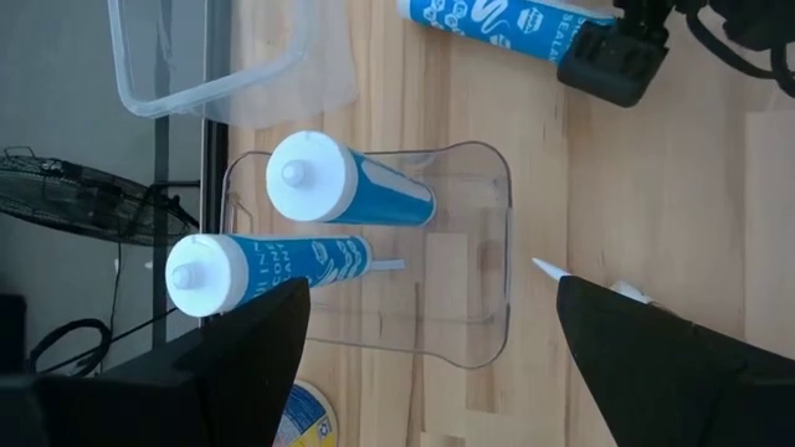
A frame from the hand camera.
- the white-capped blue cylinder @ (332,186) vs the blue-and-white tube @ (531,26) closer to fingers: The white-capped blue cylinder.
